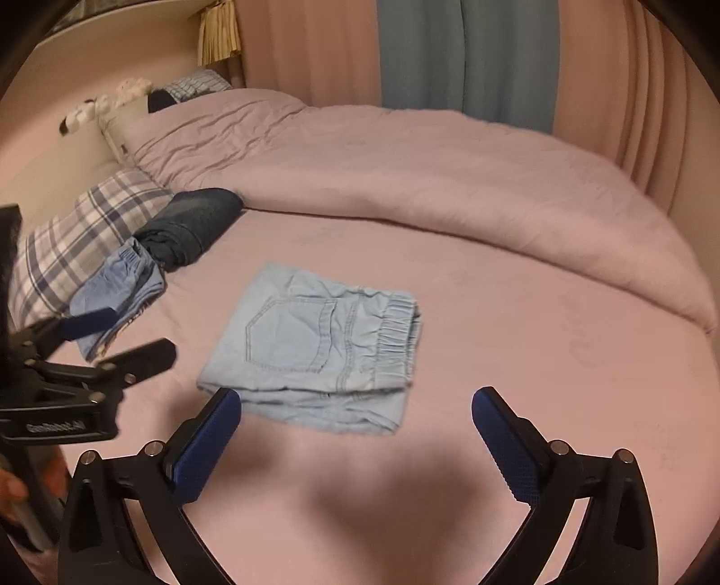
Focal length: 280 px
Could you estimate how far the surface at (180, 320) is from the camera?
The surface at (180, 320) lies at roughly 35.4 centimetres from the camera.
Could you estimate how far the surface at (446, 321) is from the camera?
The surface at (446, 321) lies at roughly 31.0 centimetres from the camera.
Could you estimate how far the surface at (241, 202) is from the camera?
The surface at (241, 202) lies at roughly 54.4 centimetres from the camera.
